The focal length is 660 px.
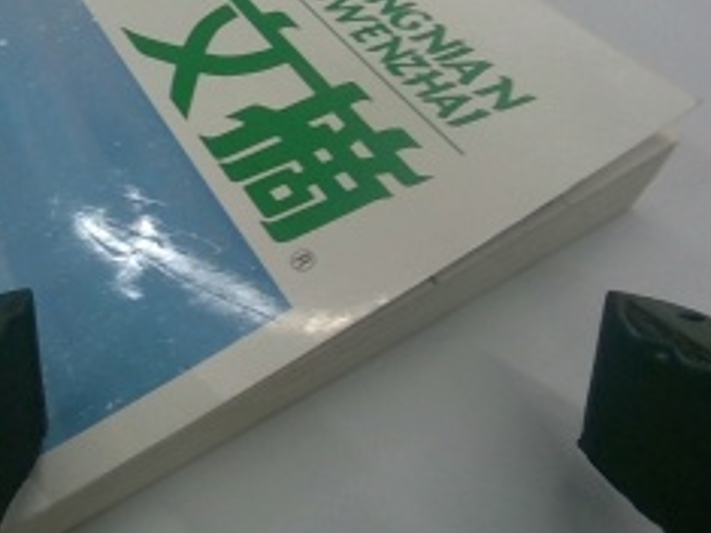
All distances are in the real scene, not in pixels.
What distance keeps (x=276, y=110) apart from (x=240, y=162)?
0.57 inches

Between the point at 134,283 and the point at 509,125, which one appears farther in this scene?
the point at 509,125

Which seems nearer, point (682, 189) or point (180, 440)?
point (180, 440)

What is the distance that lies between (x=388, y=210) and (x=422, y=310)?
0.02m

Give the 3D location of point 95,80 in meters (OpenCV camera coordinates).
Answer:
(-0.051, -0.036, 0.123)

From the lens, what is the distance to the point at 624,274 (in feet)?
0.42

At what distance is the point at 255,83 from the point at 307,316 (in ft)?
0.17

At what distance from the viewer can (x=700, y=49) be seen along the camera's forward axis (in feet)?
0.52

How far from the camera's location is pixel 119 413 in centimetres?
8.5

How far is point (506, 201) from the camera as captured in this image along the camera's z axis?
4.50 inches

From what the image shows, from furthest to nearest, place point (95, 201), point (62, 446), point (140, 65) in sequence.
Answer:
1. point (140, 65)
2. point (95, 201)
3. point (62, 446)

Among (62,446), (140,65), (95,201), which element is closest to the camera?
(62,446)

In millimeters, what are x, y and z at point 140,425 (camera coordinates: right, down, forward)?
(-28, 21, 84)

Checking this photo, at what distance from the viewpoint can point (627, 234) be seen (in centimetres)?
13.4

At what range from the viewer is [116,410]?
8.5 centimetres

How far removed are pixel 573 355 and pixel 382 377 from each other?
33 mm

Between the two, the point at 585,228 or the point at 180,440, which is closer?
the point at 180,440

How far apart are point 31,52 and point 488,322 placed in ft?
0.35

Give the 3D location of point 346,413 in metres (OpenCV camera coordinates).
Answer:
(-0.002, 0.025, 0.114)

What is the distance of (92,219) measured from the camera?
3.95 inches

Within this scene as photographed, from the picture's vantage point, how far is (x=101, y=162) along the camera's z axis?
108mm

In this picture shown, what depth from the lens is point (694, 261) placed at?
0.13m

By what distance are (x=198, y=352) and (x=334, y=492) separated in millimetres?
35
